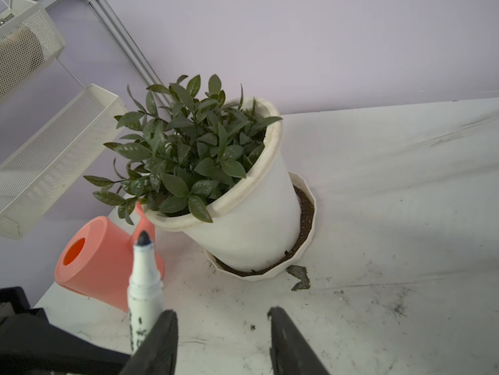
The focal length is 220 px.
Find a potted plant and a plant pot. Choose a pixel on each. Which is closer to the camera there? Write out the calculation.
Potted plant: at (207, 178), depth: about 18.3 cm
Plant pot: at (251, 232), depth: about 21.8 cm
Comparison: 18.3 < 21.8
Closer: potted plant
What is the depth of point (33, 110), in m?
0.495
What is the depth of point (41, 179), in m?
0.404
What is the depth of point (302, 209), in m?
0.292
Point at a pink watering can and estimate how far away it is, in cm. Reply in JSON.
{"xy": [93, 271], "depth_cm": 28.0}
